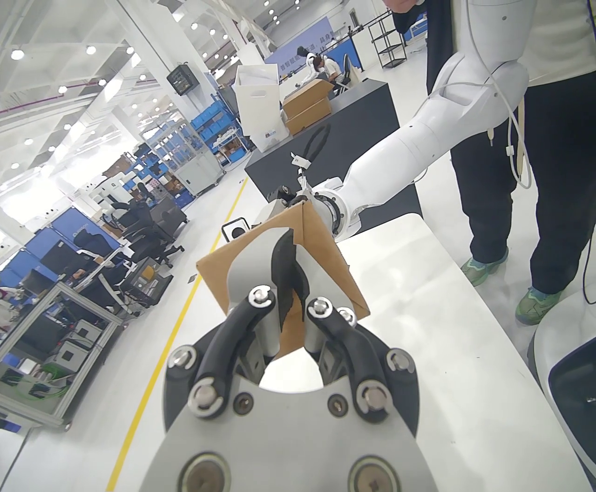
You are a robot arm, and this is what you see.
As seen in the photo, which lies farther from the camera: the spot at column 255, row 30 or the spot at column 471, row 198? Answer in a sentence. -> The spot at column 255, row 30 sits farther back.
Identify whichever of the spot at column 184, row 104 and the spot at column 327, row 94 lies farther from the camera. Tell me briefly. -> the spot at column 184, row 104
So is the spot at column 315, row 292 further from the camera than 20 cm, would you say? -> no
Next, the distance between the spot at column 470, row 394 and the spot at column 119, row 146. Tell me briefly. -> Best guess: 872.2 cm.
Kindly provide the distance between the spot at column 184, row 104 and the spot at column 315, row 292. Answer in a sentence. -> The distance is about 811.7 cm.
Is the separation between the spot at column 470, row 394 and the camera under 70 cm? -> yes
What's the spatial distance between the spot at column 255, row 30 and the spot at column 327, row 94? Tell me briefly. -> Around 773.2 cm.
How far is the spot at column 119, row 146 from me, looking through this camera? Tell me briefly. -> 636.0 cm or so.
